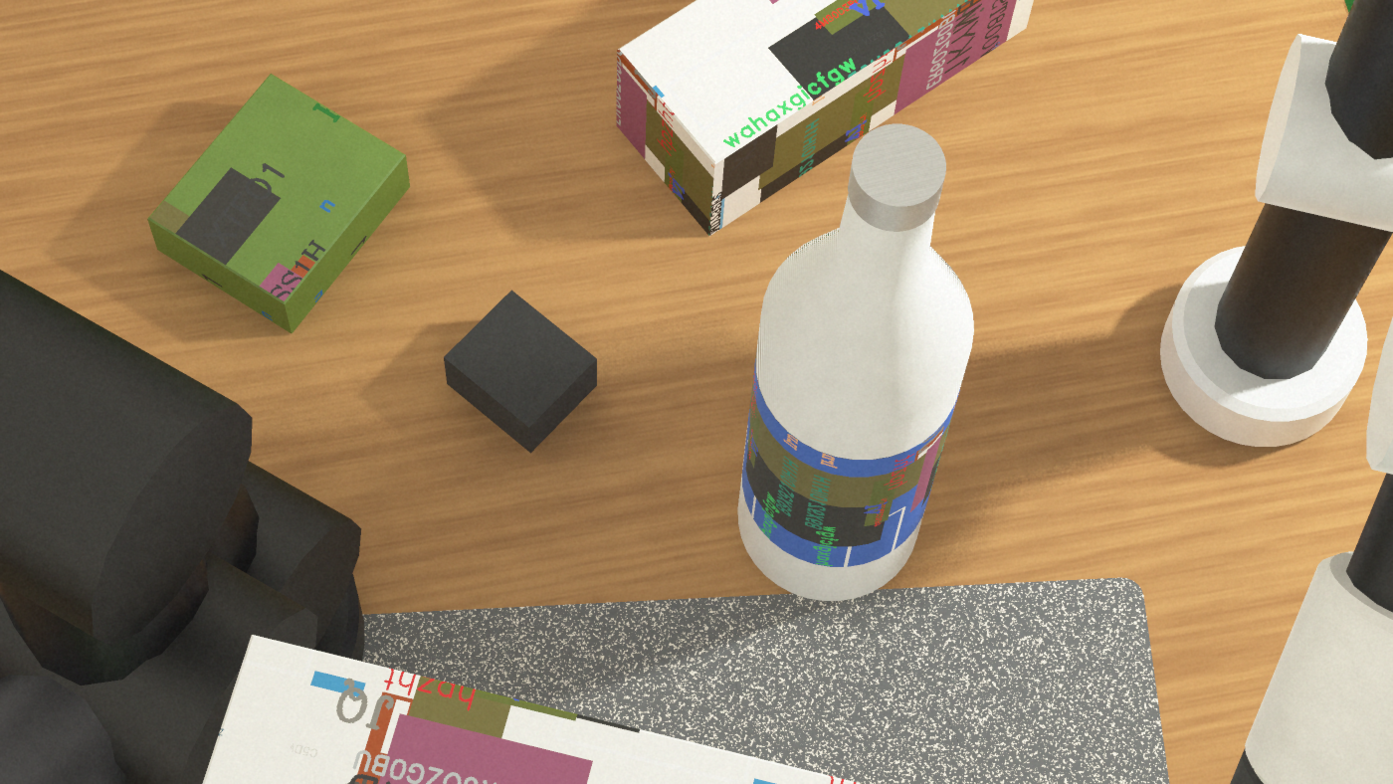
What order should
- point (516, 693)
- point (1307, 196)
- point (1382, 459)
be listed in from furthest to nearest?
point (516, 693), point (1307, 196), point (1382, 459)

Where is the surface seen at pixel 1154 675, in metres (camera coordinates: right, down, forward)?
(0.188, 0.116, 1.117)

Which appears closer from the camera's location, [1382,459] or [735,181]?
[1382,459]

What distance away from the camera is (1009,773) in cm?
109.7

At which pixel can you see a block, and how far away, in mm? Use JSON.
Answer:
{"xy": [520, 371], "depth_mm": 1135}

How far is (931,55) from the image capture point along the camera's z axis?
1194mm

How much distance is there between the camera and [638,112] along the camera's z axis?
3.869 feet

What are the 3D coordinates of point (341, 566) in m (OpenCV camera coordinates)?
(-0.134, 0.066, 1.031)

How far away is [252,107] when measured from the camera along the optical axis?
46.42 inches

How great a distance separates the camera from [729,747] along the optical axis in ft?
3.604

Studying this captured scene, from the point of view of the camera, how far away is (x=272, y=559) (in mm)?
980

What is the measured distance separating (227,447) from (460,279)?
0.342 meters

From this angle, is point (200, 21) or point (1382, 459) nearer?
point (1382, 459)

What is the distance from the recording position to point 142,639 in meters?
0.877

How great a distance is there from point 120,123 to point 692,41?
0.852ft

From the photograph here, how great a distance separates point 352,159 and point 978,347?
28.1 cm

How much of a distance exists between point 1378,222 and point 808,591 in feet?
0.912

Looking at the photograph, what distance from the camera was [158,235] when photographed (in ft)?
3.823
